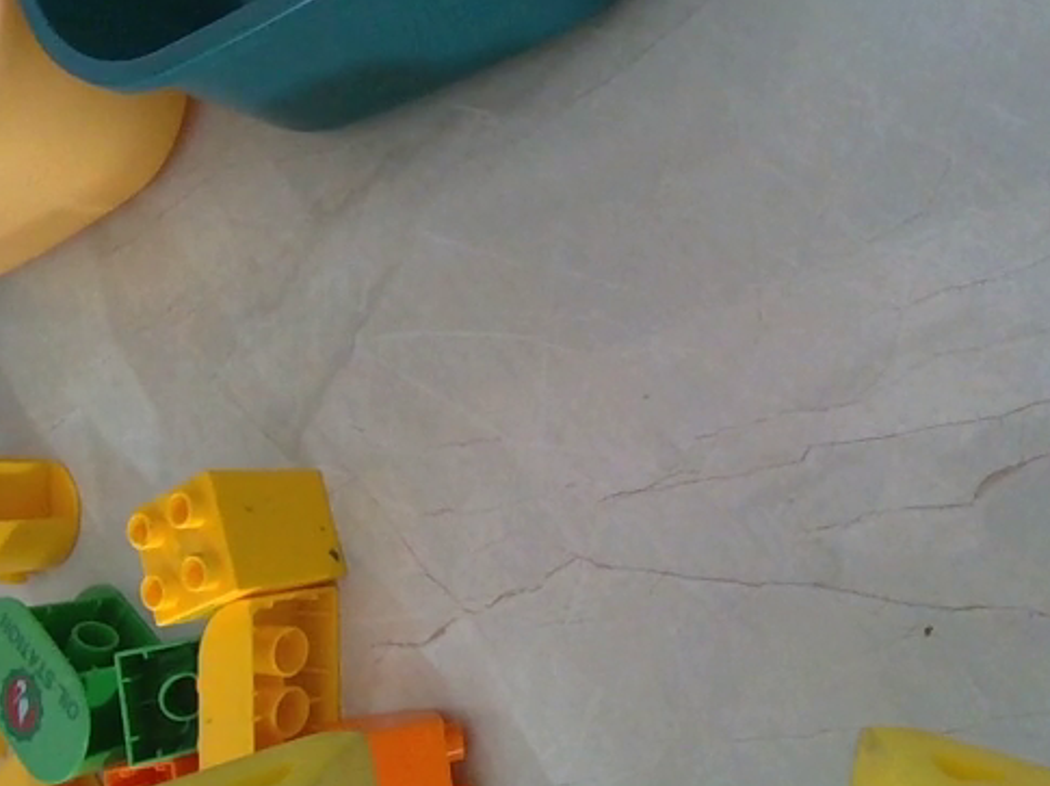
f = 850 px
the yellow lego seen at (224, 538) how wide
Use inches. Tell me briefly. The true width of the yellow lego seen at (224, 538) is 1.2in.
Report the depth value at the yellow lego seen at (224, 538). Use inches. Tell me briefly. The yellow lego seen at (224, 538) has a depth from the camera of 8.1in.
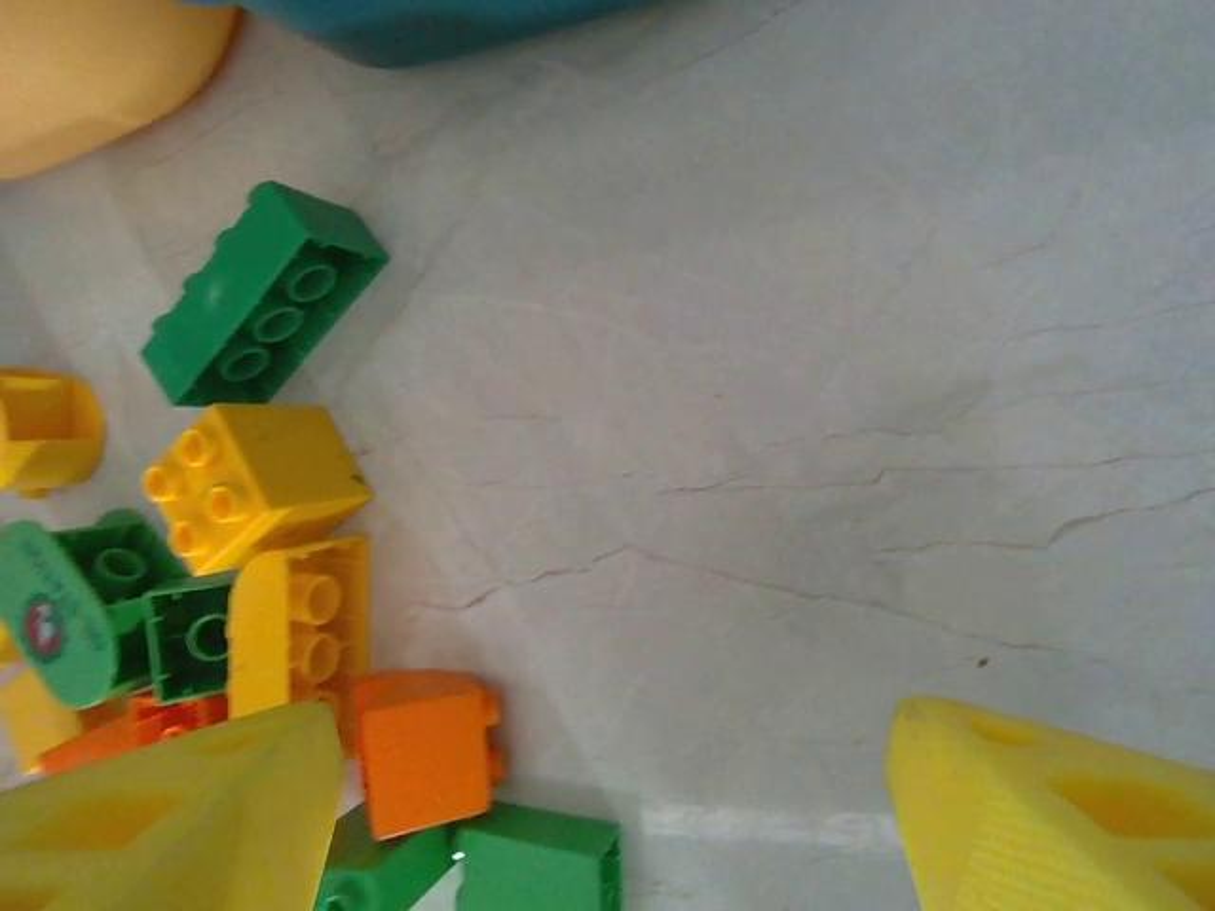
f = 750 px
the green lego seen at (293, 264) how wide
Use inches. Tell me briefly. The true width of the green lego seen at (293, 264) is 1.4in.
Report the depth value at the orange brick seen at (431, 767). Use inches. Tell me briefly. The orange brick seen at (431, 767) has a depth from the camera of 7.1in.
